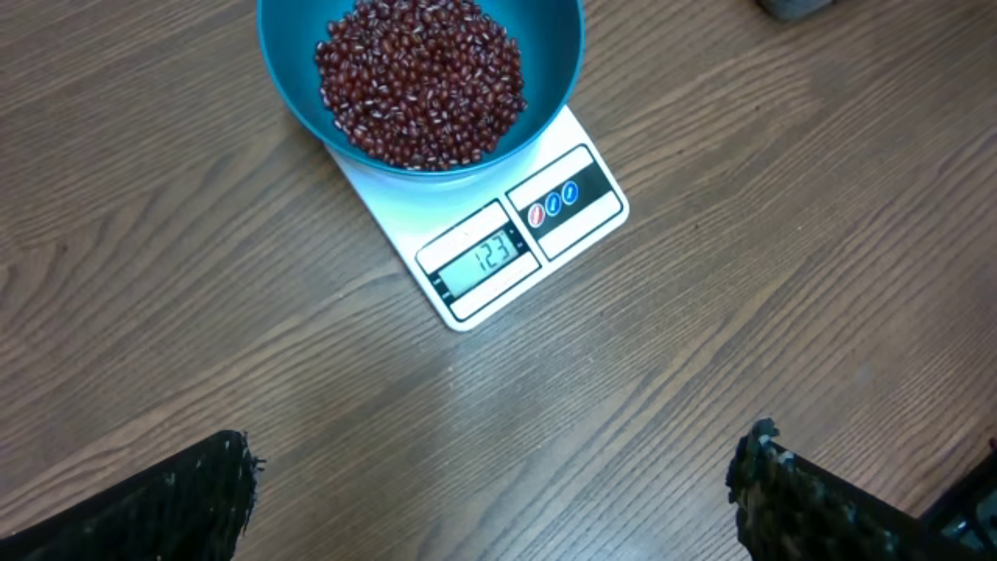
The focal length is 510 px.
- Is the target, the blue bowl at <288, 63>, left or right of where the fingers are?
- Left
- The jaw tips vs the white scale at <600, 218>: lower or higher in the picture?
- Lower
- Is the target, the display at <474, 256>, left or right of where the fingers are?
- Left
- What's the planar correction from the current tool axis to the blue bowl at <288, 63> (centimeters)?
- Left: 11 cm, then up: 6 cm
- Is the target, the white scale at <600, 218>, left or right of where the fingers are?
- Right
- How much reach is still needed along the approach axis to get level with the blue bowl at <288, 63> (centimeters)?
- 22 cm
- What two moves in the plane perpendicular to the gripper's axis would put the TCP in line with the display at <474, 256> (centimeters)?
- Left: 2 cm, then down: 6 cm
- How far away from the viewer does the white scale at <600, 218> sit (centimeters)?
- 35 cm
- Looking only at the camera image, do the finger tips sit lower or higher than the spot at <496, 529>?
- Higher
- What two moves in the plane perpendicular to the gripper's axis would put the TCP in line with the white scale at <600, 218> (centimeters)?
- Right: 7 cm, then down: 4 cm
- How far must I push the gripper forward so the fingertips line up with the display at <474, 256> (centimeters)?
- 24 cm
